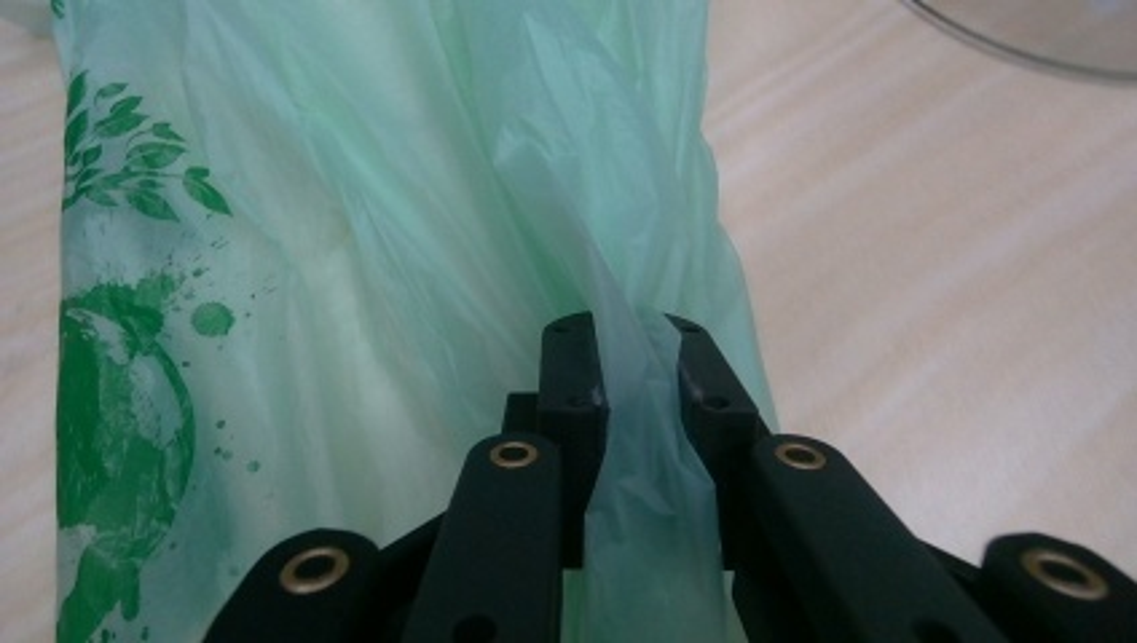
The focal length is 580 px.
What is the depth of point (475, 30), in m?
0.151
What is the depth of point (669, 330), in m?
0.099
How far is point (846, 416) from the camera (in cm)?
12.6
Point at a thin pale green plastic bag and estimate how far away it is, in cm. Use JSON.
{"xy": [384, 180], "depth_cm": 13.4}
